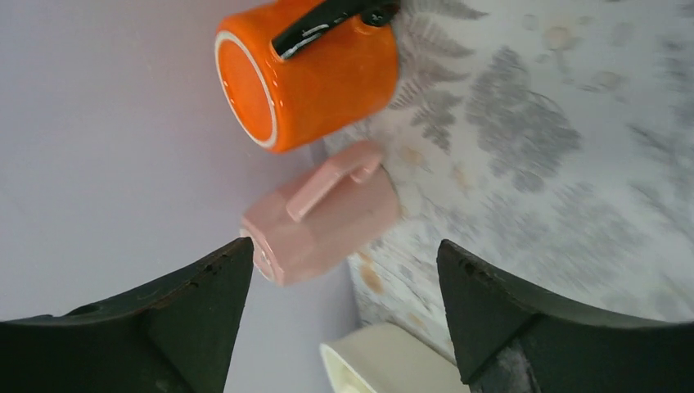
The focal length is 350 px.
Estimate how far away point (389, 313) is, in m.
0.409
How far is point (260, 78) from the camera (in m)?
0.183
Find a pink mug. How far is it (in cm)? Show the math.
Position in the image: (331, 210)
Endpoints: (300, 176), (347, 256)
Size in the image = √((347 − 300)² + (256 − 176)²) = 93 px
Physical size ≈ 7.2 cm
Distance from the camera = focal length × physical size ÷ size in the image = 350 × 7.2 ÷ 93 = 27.1 cm
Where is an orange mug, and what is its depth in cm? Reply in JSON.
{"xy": [307, 51], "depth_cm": 18.2}
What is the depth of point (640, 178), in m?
0.147
